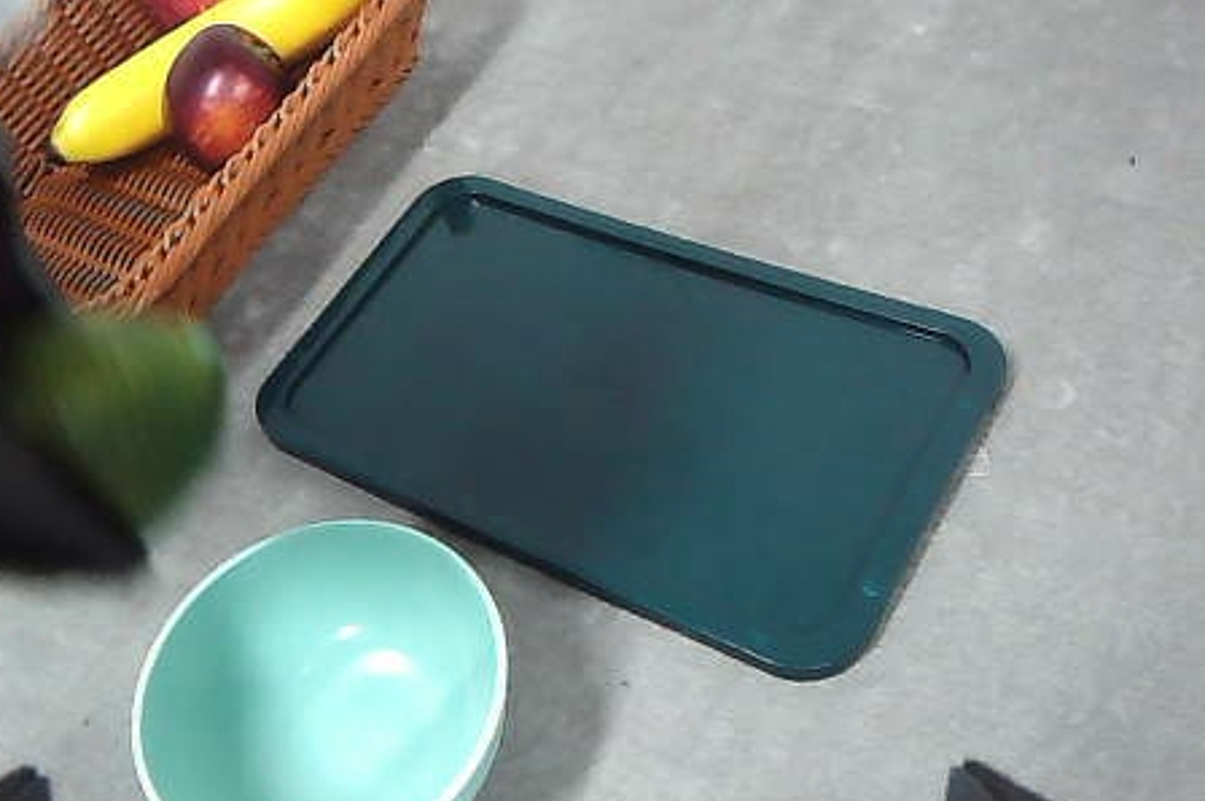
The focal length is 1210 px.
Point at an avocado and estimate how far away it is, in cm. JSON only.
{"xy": [122, 409], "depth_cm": 29.5}
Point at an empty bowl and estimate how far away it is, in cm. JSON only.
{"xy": [321, 697], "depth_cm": 42.6}
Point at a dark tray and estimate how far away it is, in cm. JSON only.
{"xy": [638, 417], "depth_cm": 47.0}
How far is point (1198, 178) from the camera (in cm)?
48.3
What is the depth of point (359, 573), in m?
0.415
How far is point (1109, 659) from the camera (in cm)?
38.7
